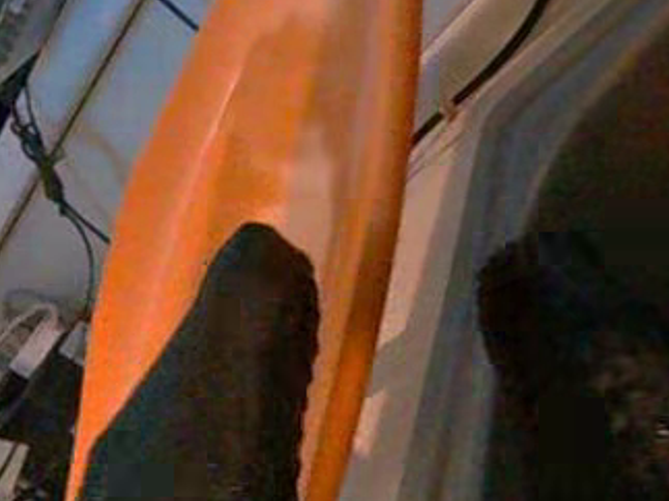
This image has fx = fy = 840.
> how far away is the surface at (52, 25) from the camera in this shot
Answer in a sentence.
The surface at (52, 25) appears at a camera distance of 53.3 cm.
> Work out how far the surface at (187, 158) is from the camera's viewpoint. Answer in a sentence.
The surface at (187, 158) lies at roughly 26.4 cm from the camera.
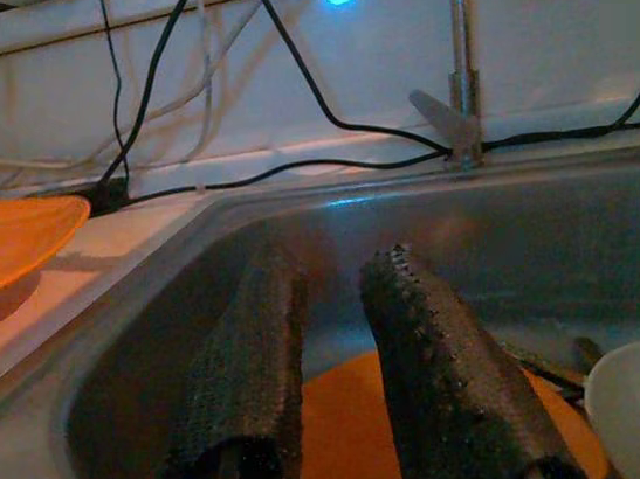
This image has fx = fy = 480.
> how far away is the surface at (245, 389) from the camera in this shot
Answer in a sentence.
The surface at (245, 389) appears at a camera distance of 6.0 cm.
> Work out how far the surface at (287, 161) is from the camera's viewpoint. Answer in a sentence.
The surface at (287, 161) lies at roughly 53.1 cm from the camera.
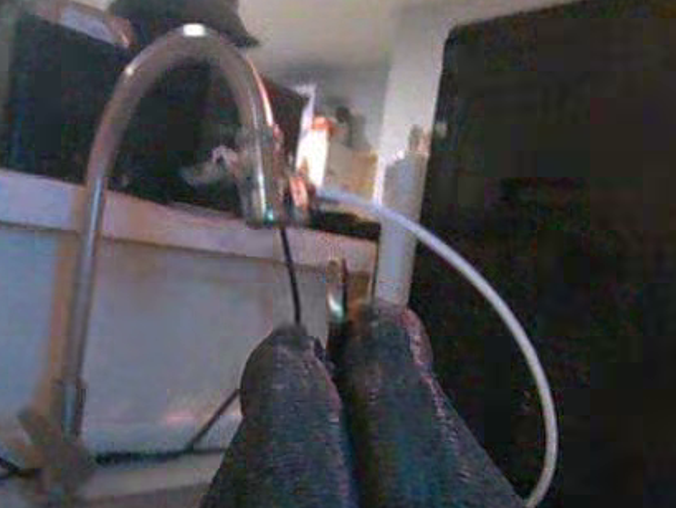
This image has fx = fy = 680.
> how far away is the surface at (304, 351) from the camera in this shot
Answer in a sentence.
The surface at (304, 351) appears at a camera distance of 8.6 cm.
> Work out how far the surface at (301, 287) is from the camera's viewpoint. Answer in a sentence.
The surface at (301, 287) lies at roughly 72.2 cm from the camera.
